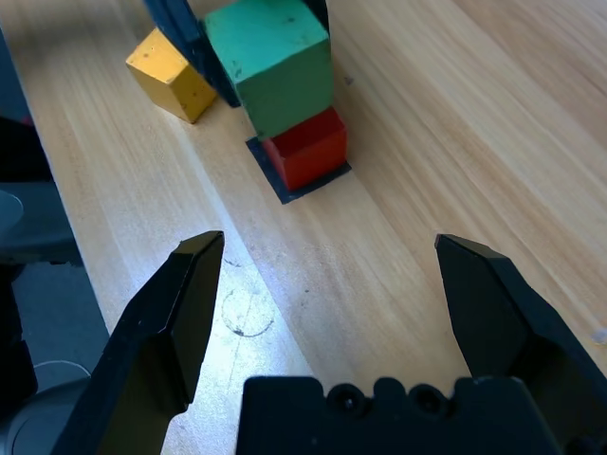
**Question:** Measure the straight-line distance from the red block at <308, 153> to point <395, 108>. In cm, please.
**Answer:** 8 cm.

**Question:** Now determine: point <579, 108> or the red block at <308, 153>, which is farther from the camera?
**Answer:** Point <579, 108>.

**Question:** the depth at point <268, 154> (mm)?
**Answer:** 236 mm.

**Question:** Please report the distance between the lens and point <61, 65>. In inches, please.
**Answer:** 11 in.

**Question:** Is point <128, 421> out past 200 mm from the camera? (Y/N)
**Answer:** N.

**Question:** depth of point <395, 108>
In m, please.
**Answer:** 0.25 m.

